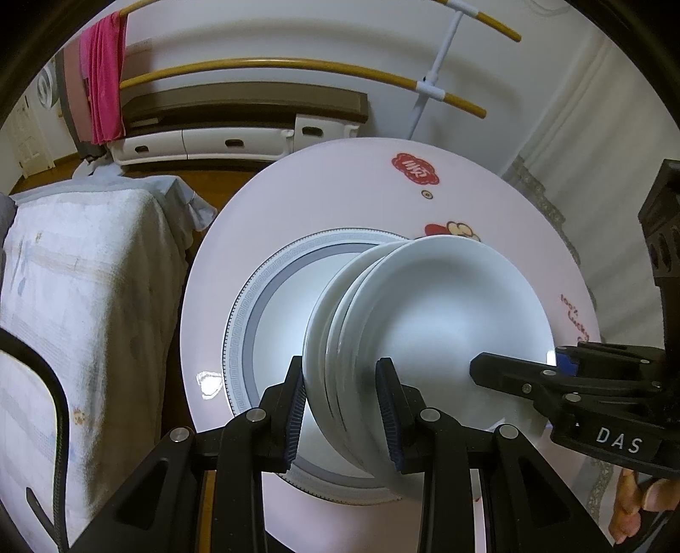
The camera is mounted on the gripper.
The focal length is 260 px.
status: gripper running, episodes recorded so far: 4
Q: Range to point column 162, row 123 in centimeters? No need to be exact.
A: 99 centimeters.
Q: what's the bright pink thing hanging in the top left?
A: it looks like a pink towel or cloth.
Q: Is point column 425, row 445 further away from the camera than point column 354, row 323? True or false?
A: False.
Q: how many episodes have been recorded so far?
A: 4 episodes have been recorded so far.
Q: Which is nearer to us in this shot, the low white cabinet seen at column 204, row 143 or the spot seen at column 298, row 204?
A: The spot seen at column 298, row 204.
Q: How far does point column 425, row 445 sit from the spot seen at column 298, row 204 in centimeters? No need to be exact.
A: 34 centimeters.
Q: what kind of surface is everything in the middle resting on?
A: it's all on a round, pale pink tabletop with little red designs on it.
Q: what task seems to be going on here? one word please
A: stacking
